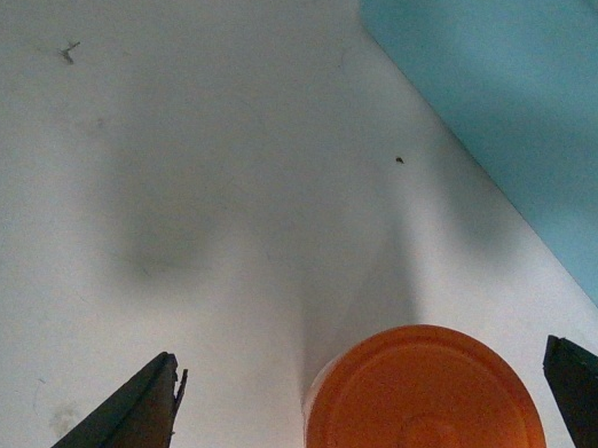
how should the end effector move to reach the blue box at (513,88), relative to itself
Roughly is fine.
Answer:
Right 5 cm, up 4 cm, forward 7 cm
I need to center on the upright orange cylinder. Shift left or right?
Answer:
Right
